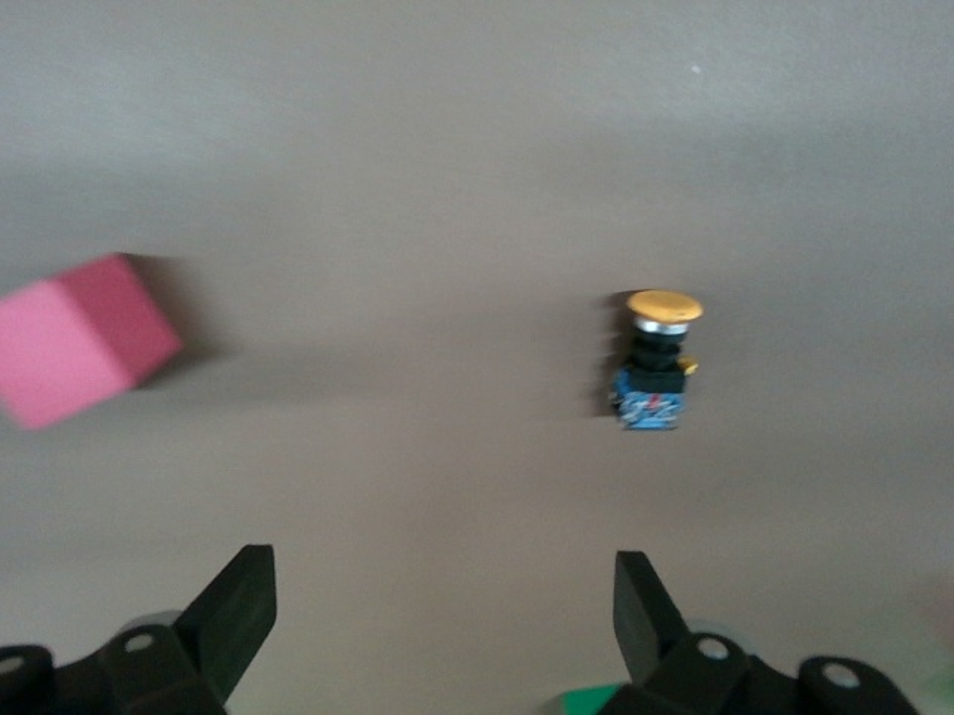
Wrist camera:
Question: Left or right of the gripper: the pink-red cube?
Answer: left

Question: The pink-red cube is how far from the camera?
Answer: around 264 mm

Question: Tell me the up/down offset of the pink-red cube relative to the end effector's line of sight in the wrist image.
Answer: up 67 mm

